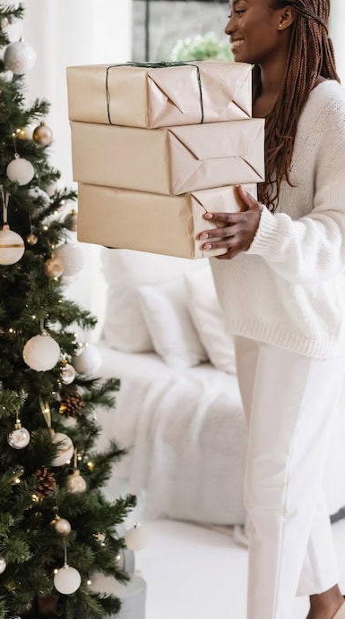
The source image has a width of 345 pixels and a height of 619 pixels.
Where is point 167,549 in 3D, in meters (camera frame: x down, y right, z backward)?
(0.66, -0.01, -2.85)

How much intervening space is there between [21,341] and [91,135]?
42 centimetres

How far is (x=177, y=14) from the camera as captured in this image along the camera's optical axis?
15.3 ft

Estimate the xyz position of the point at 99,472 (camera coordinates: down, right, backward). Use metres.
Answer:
(0.35, -0.16, -2.21)

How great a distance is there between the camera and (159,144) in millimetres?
1687

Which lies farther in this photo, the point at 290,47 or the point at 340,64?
the point at 340,64

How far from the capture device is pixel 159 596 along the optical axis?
8.43 feet

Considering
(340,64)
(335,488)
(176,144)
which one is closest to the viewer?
(176,144)

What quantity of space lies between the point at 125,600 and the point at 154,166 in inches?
38.2

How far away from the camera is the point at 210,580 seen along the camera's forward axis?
2662mm

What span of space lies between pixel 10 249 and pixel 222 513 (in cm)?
135

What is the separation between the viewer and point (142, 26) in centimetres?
460

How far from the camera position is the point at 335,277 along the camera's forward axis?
2039mm

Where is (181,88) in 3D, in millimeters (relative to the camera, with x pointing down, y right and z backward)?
(-359, 15, -1698)

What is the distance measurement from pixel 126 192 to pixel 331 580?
101 centimetres

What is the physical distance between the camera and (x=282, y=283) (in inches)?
76.5

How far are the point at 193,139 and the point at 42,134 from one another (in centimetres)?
43

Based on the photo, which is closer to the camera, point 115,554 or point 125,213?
point 125,213

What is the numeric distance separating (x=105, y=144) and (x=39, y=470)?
66 cm

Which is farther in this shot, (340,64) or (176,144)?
(340,64)

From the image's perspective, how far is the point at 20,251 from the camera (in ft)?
6.21

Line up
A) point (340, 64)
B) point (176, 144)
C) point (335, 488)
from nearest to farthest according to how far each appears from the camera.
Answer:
point (176, 144) < point (335, 488) < point (340, 64)

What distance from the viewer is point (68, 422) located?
2767mm
